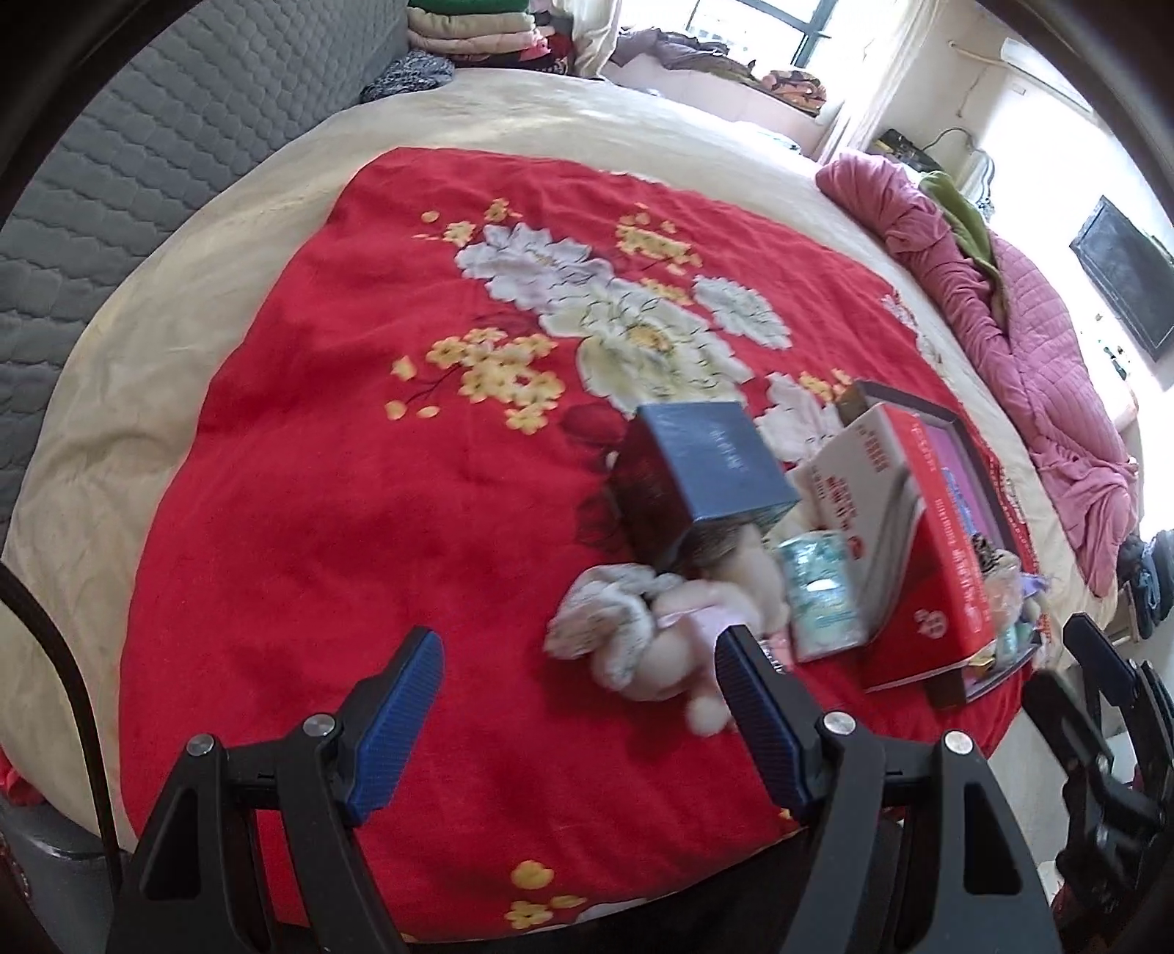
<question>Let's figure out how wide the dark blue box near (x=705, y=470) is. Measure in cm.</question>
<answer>9.6 cm</answer>
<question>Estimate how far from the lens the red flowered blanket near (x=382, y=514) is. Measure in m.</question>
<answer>0.224 m</answer>
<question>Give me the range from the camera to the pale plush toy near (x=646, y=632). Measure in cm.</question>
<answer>17.9 cm</answer>
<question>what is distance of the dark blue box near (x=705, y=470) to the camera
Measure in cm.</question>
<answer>22.2 cm</answer>
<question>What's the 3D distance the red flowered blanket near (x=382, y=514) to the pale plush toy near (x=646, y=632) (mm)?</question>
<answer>148 mm</answer>
